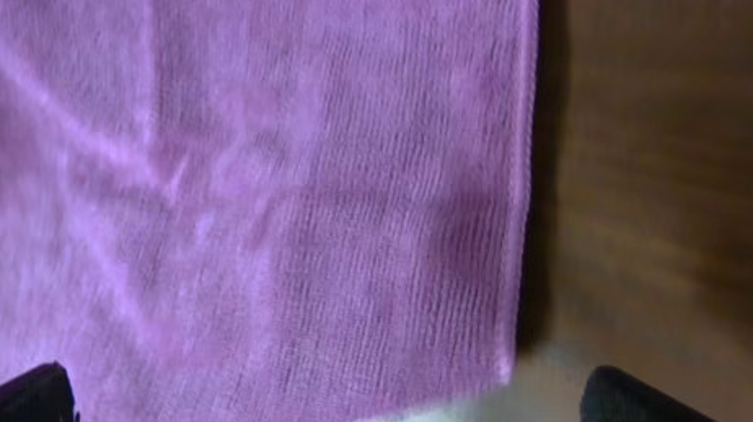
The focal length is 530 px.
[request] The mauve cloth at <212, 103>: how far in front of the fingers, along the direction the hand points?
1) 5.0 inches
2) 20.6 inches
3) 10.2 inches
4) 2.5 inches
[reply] 1
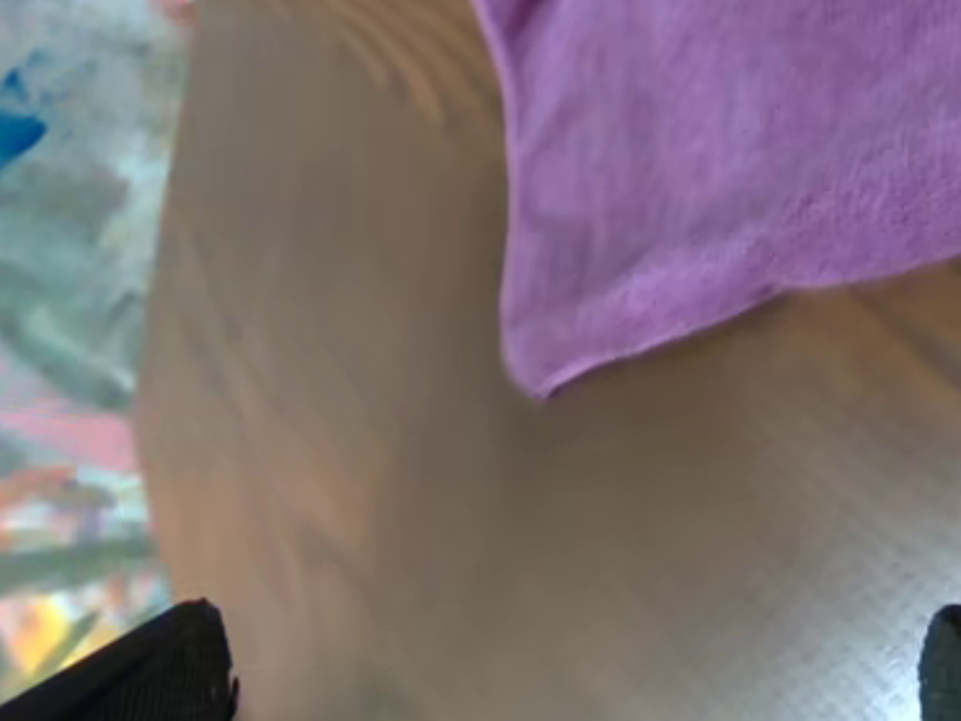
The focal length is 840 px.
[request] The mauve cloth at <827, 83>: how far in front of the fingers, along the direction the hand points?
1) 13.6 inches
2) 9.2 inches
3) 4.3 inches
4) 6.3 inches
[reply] 3
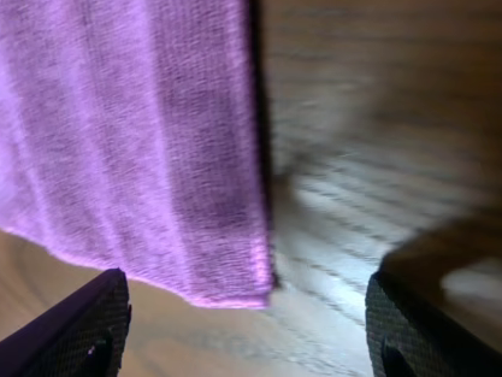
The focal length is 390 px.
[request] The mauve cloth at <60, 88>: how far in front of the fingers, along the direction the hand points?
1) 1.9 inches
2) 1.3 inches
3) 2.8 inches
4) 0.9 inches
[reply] 3
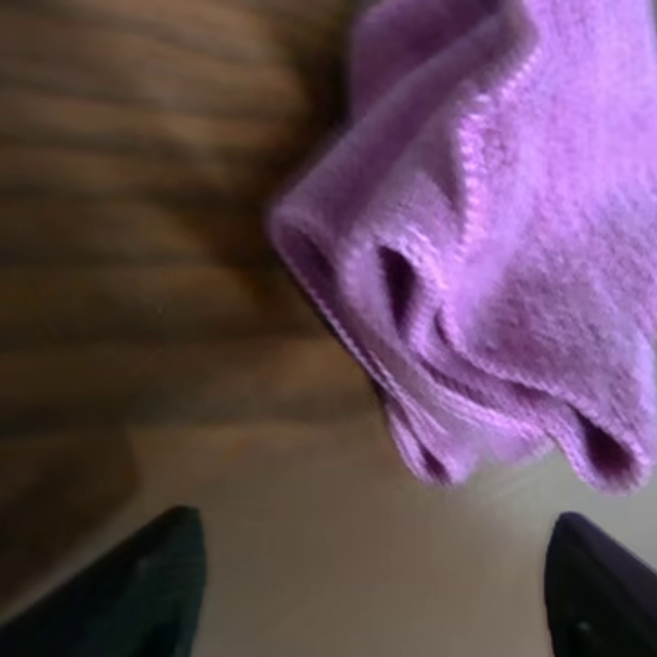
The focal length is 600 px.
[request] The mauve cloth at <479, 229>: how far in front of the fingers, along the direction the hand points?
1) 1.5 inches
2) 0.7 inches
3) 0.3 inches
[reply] 1
